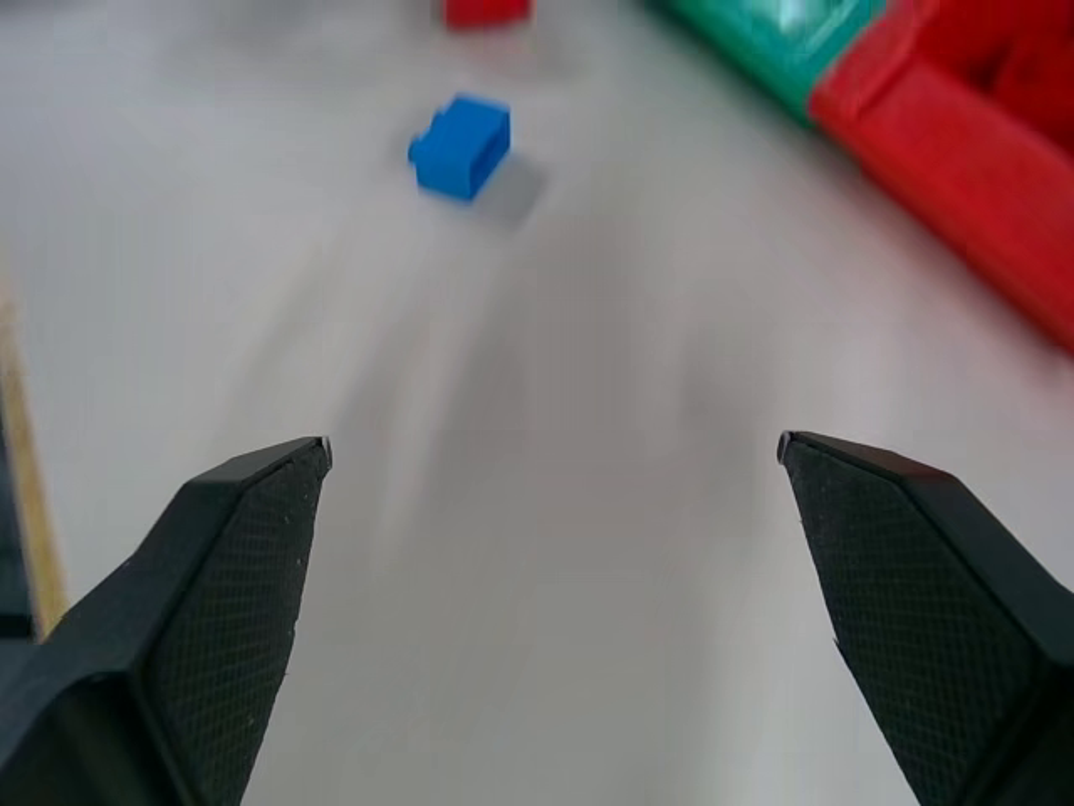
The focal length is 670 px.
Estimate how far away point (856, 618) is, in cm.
8.0
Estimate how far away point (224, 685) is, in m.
0.066
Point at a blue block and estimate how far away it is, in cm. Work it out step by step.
Pixel: (462, 146)
Opposite edges: (427, 189), (494, 103)
Apparent size = √((494 − 427)² + (189 − 103)²) = 109 px
Actual size ≈ 3.4 cm
Distance from the camera = focal length × actual size ÷ apparent size = 670 × 3.4 ÷ 109 = 20.9 cm
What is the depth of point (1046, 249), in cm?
16.4
